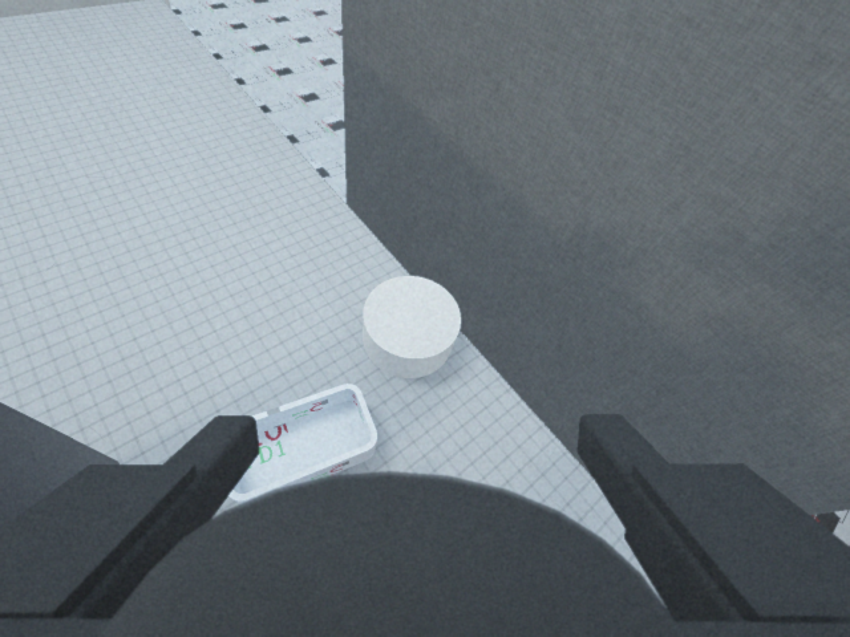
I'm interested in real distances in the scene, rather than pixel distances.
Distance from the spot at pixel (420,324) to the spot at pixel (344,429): 0.070 m
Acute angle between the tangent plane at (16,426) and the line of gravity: 0°
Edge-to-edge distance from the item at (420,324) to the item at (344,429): 0.023 m
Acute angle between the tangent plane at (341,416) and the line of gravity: 90°
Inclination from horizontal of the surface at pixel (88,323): 0°
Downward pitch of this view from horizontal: 56°
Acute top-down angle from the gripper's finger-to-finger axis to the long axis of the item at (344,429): 25°
